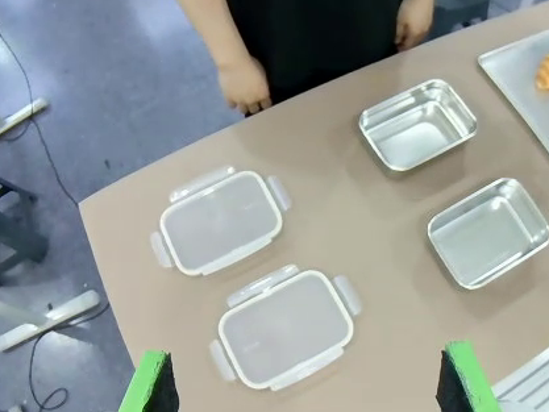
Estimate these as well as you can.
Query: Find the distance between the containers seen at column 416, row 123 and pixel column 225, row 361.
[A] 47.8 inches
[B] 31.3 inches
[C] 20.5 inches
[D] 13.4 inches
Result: C
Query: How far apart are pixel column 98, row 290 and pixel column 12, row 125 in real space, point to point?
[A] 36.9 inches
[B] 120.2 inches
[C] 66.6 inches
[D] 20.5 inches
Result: A
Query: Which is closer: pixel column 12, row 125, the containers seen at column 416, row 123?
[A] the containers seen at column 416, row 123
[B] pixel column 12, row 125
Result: A
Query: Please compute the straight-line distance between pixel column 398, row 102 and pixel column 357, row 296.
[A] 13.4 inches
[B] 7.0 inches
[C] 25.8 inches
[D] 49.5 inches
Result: A
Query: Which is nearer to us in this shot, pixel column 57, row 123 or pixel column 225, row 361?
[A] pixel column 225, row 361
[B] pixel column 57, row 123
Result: A
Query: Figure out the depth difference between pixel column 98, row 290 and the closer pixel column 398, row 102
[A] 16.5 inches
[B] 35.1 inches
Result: B
